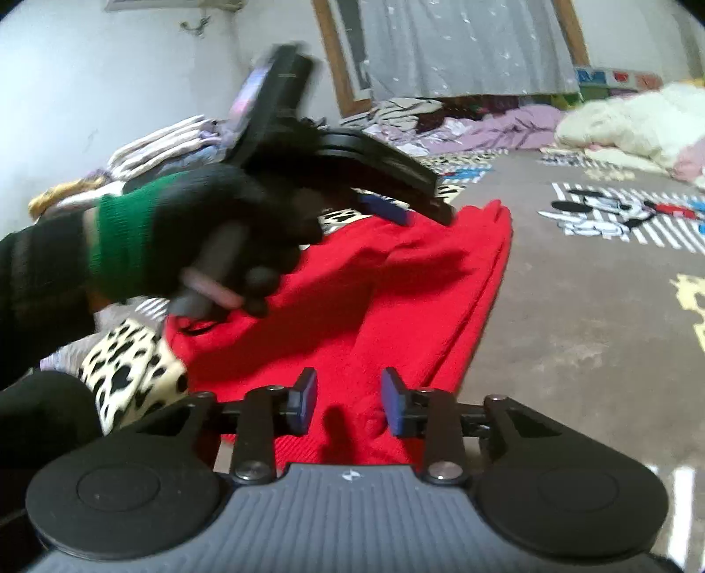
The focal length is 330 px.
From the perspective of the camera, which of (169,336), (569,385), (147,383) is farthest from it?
(169,336)

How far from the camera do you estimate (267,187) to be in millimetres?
180

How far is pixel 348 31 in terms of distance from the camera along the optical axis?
62.41 inches

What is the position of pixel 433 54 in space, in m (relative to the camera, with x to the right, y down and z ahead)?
(0.452, -1.302, 1.355)

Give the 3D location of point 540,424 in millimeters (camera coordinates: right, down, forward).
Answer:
(49, 32, 69)

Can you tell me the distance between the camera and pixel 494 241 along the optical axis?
0.991 feet

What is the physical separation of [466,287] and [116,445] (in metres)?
0.23

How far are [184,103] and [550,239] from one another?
88.55 inches

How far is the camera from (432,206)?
227mm

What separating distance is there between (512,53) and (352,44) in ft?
3.31

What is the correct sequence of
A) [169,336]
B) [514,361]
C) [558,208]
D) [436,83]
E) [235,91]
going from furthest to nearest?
1. [235,91]
2. [436,83]
3. [558,208]
4. [169,336]
5. [514,361]

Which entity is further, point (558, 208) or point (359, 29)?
point (359, 29)

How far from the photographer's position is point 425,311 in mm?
221

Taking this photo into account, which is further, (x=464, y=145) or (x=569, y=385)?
(x=464, y=145)

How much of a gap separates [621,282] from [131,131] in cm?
216.7

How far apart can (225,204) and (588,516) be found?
0.20 m

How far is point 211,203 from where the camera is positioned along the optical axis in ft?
0.54

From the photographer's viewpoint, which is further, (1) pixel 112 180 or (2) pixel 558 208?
(1) pixel 112 180

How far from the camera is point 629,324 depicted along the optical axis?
16.5 cm

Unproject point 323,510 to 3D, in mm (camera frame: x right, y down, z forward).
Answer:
(-4, 36, 47)

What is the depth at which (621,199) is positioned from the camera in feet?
1.24

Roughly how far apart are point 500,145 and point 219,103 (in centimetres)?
189.1

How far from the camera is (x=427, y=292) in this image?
242mm
